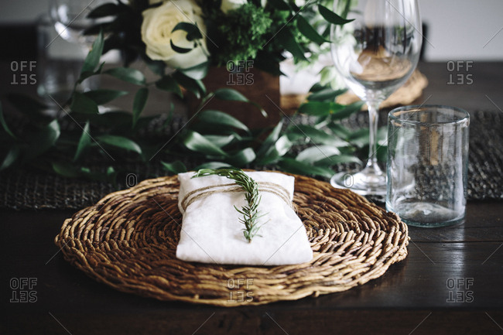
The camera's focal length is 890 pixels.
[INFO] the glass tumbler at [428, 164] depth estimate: 93cm
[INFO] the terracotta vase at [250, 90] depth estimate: 120cm
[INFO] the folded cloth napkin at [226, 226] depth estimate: 86cm
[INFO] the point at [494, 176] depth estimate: 109cm
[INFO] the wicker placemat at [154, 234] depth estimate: 90cm
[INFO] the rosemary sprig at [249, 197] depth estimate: 89cm
